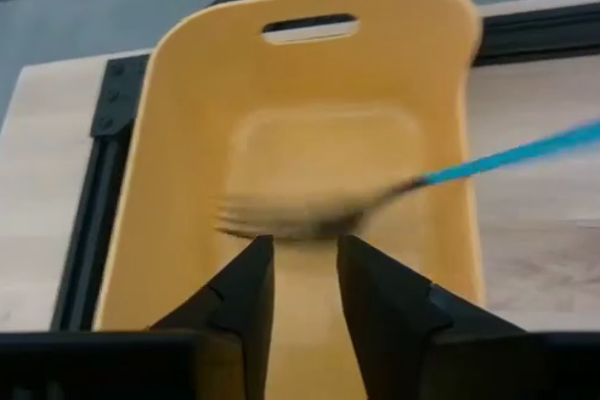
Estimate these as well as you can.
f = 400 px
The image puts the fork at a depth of 21.8 cm.
